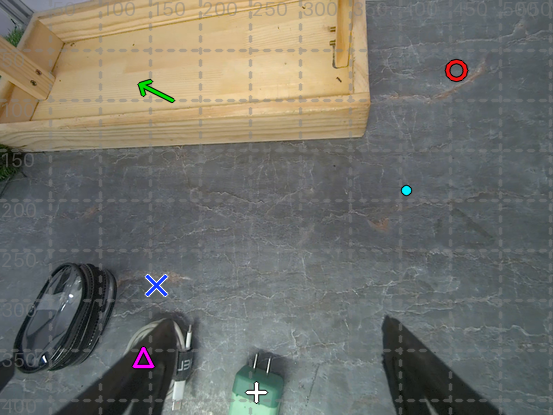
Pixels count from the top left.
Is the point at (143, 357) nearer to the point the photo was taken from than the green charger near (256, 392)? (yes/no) yes
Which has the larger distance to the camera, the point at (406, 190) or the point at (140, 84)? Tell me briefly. Farther: the point at (140, 84)
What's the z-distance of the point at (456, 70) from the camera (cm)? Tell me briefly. It's 27.3 cm away.
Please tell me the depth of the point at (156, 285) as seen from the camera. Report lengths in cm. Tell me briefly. The depth is 28.0 cm.
